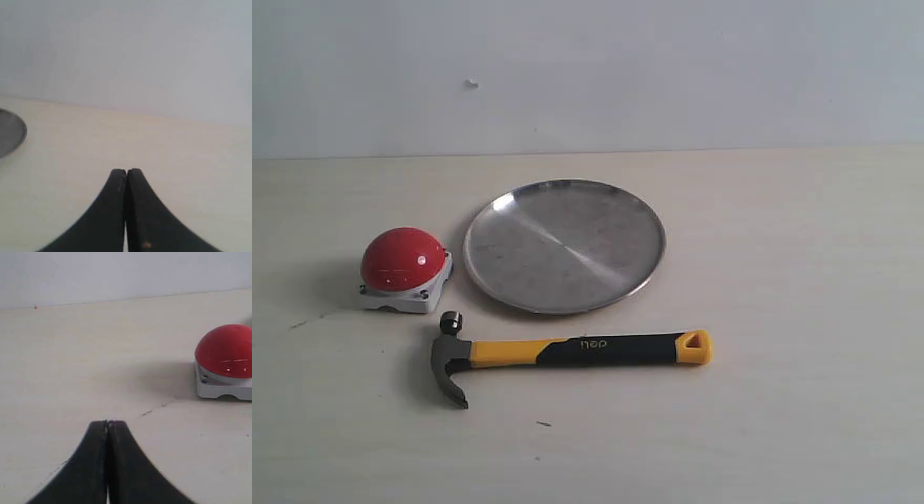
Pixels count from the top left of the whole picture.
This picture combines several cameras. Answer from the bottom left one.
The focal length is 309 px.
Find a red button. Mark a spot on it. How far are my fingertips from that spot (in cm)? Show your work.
Where the fingertips would meet: at (110, 443), depth ≈ 12.0 cm
Red button: at (234, 351), depth ≈ 36.0 cm
Ahead = object depth - fingertip depth = 36.0 - 12.0 = 24.0 cm
Right of the fingertips ≈ 14.7 cm
Down from the fingertips ≈ -4.3 cm
Distance = √(ahead² + right² + down²) = √(24.0² + 14.7² + (-4.3)²) = 28.5 cm
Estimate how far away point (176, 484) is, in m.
0.30
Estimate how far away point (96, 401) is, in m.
0.41
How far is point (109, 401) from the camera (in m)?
0.41
